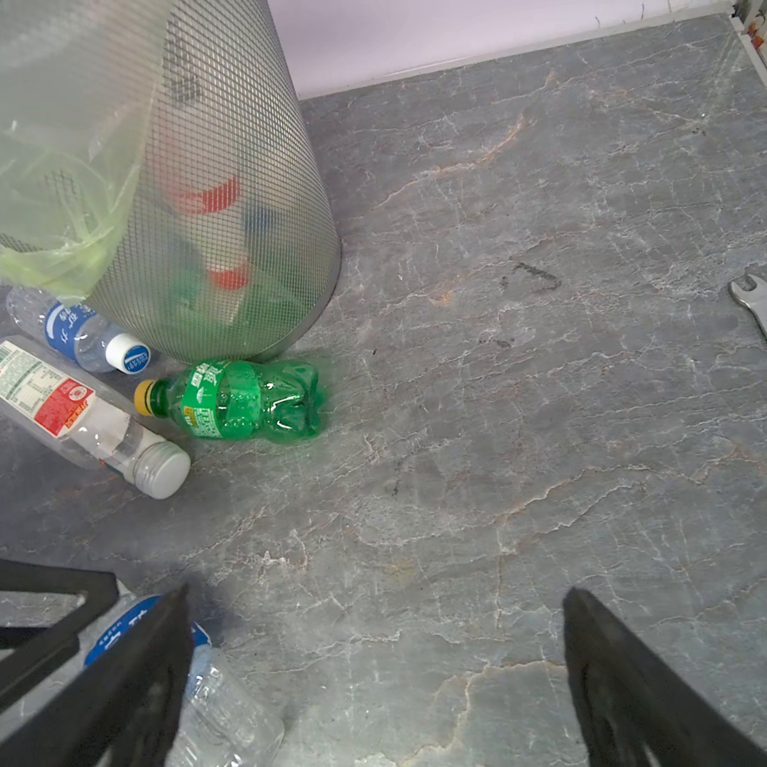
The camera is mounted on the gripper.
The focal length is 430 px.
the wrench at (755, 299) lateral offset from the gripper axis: Right 28 centimeters
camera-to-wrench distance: 33 centimeters
